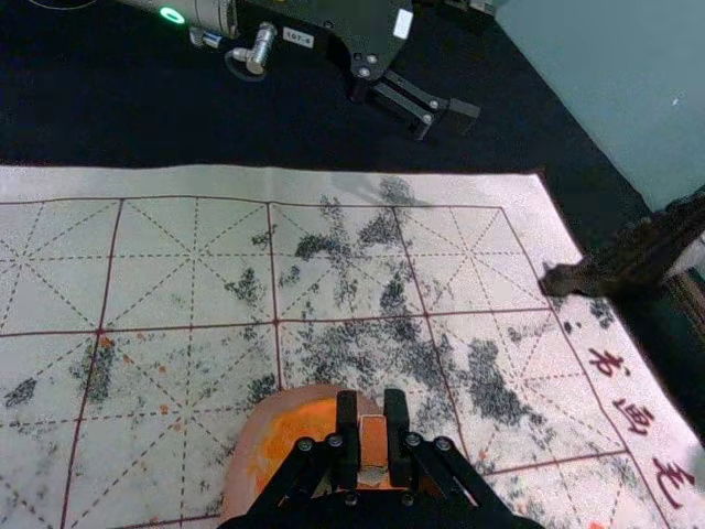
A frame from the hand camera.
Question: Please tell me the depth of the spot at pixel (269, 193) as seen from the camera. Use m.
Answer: 0.327

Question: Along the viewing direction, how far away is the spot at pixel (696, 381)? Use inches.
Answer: 11.4

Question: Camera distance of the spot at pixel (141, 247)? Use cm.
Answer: 27.8

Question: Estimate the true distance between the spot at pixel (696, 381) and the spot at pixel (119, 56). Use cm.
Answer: 53.1

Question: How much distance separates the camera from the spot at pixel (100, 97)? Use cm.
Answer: 35.7

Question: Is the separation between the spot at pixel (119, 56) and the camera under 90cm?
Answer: Yes

